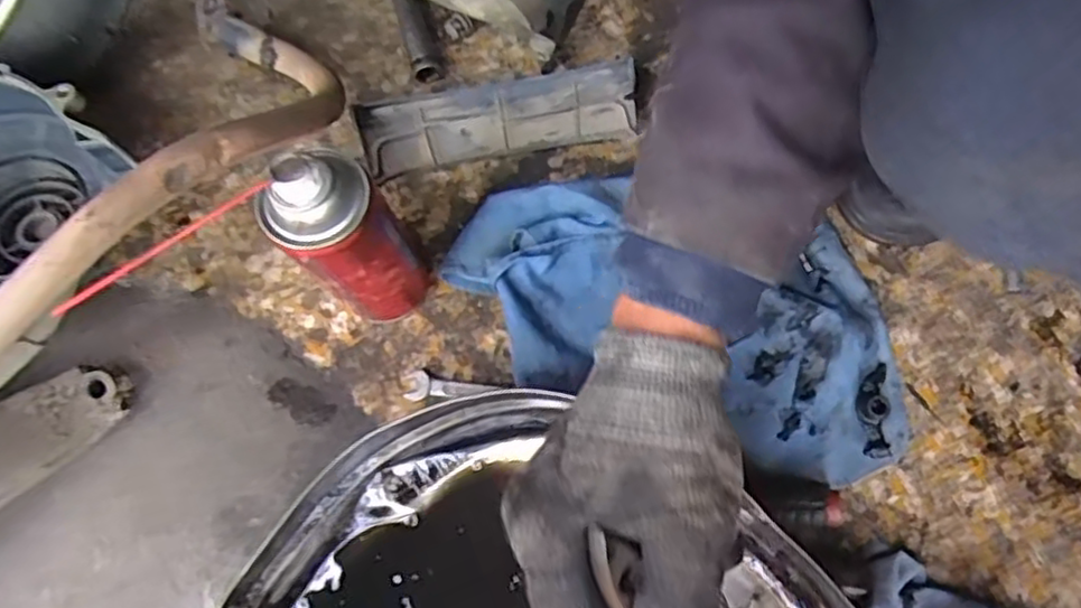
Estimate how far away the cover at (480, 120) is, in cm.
55.5
